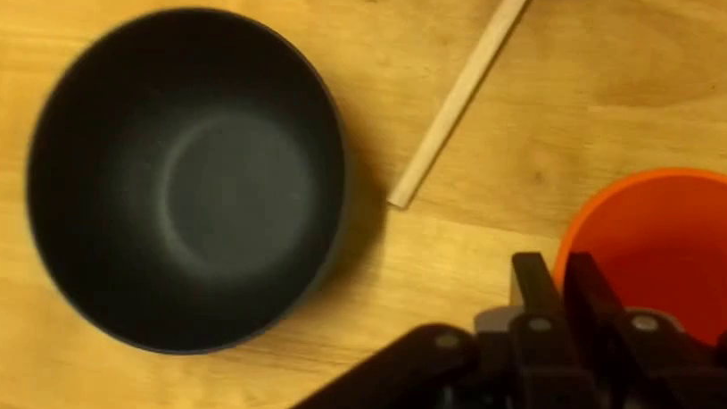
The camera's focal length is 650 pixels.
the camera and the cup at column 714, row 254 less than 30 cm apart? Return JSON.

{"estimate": true}

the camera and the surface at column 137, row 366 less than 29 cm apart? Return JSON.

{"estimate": false}

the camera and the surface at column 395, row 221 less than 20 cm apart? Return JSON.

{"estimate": false}

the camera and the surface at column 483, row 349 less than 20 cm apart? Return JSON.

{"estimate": true}

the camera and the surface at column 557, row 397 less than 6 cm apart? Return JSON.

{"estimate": false}

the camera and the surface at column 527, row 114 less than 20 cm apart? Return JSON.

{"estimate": false}

